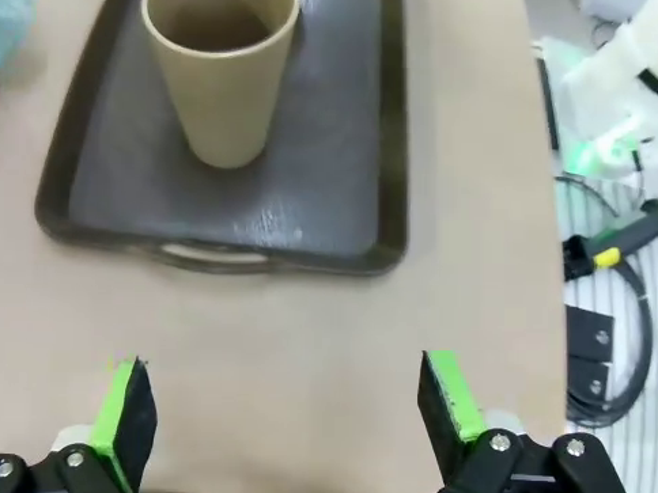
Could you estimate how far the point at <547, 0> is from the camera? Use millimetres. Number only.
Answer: 1799
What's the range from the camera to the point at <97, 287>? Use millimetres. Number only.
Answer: 346
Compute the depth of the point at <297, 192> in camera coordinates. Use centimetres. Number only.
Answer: 38.9
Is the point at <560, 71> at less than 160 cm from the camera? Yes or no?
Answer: Yes.
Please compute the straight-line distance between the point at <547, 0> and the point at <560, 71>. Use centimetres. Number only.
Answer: 151.3
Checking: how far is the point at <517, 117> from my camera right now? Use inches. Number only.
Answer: 17.9
